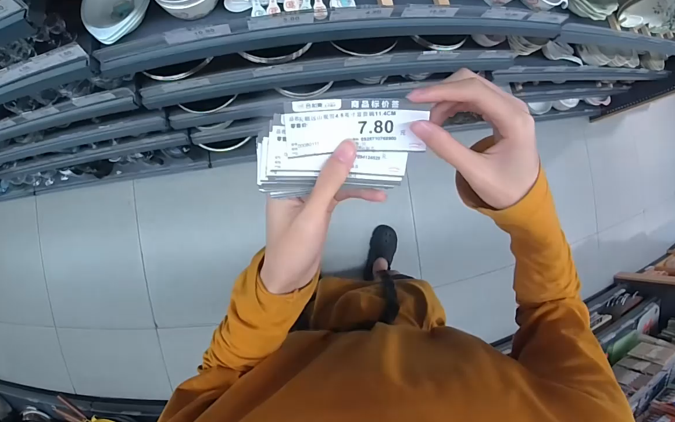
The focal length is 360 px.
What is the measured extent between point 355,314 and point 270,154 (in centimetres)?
39.3

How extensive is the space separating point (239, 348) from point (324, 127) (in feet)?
0.814

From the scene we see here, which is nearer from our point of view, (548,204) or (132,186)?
(548,204)

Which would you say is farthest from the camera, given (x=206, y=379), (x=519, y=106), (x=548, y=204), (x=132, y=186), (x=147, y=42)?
(x=132, y=186)

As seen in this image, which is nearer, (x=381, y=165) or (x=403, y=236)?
(x=381, y=165)

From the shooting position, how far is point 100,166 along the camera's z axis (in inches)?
45.41

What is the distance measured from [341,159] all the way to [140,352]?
1.649 m

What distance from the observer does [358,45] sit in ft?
2.258

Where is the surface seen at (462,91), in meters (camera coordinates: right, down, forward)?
(0.081, -0.074, 0.209)

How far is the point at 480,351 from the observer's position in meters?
0.332

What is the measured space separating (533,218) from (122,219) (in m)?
1.577

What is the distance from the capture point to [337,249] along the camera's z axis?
58.03 inches

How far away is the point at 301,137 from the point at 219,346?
0.260 m

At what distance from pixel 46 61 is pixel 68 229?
1296mm

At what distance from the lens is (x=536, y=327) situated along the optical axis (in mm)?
343

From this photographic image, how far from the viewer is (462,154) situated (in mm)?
233

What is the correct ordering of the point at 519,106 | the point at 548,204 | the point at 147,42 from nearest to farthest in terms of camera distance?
1. the point at 519,106
2. the point at 548,204
3. the point at 147,42

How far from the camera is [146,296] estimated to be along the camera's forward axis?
139.4 centimetres

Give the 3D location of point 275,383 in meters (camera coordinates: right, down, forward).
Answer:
(-0.056, 0.170, 0.316)

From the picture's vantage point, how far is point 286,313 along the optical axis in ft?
1.011

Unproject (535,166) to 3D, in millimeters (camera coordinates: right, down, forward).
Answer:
(146, -28, 233)

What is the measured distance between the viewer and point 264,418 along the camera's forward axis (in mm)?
256

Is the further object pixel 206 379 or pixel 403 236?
pixel 403 236
